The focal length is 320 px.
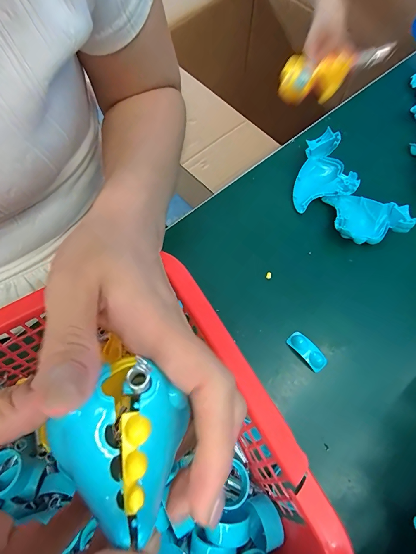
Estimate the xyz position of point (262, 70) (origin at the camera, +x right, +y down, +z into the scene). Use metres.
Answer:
(0.153, -0.578, 0.894)

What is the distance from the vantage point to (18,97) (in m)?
0.151

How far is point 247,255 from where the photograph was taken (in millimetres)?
297

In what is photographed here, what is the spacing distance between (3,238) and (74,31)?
18.2 cm

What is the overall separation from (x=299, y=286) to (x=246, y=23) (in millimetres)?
887

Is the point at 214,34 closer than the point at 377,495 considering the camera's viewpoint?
No

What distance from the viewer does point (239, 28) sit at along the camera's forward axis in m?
0.869

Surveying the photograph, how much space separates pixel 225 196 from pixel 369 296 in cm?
16.0

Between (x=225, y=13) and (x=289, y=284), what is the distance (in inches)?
36.65

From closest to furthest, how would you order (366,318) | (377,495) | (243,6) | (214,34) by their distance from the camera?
(377,495) < (366,318) < (243,6) < (214,34)

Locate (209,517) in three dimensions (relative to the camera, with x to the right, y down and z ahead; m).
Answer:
(0.000, 0.076, 0.100)

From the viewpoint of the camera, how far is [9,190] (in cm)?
17.9

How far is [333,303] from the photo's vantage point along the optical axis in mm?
283

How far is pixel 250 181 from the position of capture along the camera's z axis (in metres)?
0.314

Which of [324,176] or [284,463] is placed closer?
[284,463]

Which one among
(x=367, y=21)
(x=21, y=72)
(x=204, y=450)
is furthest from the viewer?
(x=367, y=21)

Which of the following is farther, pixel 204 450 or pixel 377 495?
pixel 377 495

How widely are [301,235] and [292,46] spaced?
0.749 meters

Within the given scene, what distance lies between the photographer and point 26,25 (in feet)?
0.455

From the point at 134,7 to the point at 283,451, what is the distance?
27.4 centimetres

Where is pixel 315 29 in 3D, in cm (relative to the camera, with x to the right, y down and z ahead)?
(19.7, -45.2, 58.3)

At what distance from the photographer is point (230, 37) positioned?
2.956ft

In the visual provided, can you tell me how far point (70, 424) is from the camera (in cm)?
11.5
